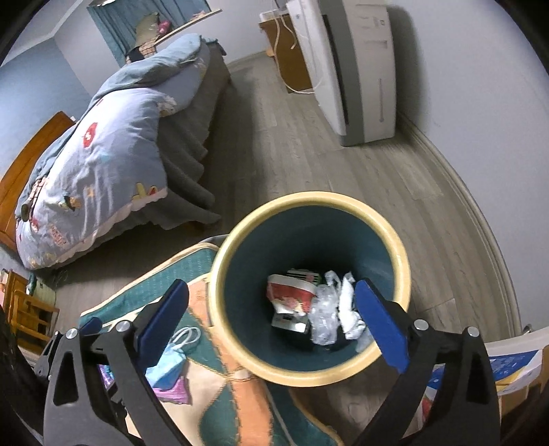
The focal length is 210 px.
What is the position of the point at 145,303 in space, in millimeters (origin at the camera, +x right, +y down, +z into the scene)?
(-242, 151, 335)

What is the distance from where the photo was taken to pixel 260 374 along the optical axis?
0.193 metres

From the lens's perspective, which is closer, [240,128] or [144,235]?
[144,235]

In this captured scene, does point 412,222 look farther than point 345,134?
No

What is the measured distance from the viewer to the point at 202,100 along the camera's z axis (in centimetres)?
85.6

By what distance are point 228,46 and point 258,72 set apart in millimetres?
991

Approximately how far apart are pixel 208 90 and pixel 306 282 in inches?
43.71

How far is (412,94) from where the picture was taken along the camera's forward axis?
486 millimetres

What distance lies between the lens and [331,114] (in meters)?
0.691

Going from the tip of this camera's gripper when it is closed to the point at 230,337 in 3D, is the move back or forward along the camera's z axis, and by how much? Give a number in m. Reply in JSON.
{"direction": "forward", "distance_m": 0.099}

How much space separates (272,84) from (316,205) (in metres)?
1.394

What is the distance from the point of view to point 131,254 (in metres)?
0.780

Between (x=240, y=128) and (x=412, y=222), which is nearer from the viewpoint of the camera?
(x=412, y=222)

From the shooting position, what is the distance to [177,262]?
354mm

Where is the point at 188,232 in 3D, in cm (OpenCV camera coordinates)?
(-28.9, 2.6, 69.6)

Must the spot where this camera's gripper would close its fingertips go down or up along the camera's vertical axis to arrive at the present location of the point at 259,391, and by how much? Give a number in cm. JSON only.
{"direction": "down", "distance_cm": 17.8}

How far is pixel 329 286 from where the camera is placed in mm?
366

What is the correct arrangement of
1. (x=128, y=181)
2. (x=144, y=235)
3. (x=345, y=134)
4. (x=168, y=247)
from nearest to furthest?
(x=128, y=181), (x=345, y=134), (x=168, y=247), (x=144, y=235)

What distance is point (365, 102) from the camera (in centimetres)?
55.5

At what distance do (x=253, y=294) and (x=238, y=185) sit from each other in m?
0.506

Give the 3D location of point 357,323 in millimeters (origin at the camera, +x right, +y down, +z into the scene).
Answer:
(149, 173, 320)

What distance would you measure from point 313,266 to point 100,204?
1.894ft

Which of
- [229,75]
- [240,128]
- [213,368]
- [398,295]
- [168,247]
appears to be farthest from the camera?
[229,75]

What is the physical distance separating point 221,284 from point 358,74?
65.6 centimetres

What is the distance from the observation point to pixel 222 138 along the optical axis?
101.5 centimetres

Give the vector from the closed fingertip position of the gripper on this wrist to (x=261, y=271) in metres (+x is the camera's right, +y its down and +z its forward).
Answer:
(-0.019, 0.048, 0.246)

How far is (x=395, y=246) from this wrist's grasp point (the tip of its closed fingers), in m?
0.176
